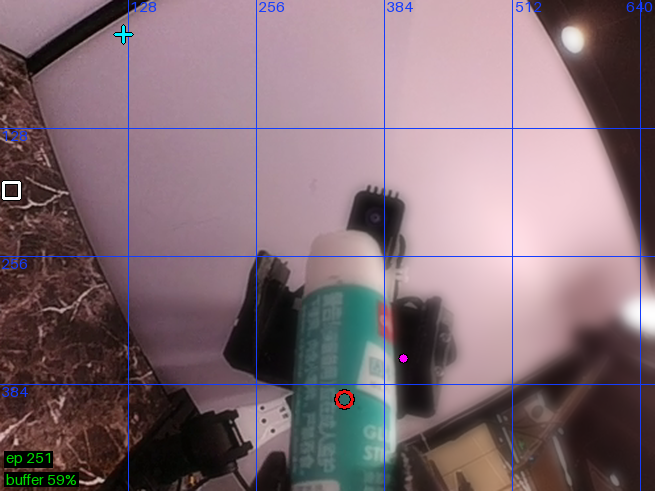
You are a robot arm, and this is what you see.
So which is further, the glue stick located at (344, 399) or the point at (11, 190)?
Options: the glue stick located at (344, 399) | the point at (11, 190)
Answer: the point at (11, 190)
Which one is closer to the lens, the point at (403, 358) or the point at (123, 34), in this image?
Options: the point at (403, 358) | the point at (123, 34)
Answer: the point at (403, 358)
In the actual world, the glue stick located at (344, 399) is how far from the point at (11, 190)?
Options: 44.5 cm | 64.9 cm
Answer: 64.9 cm
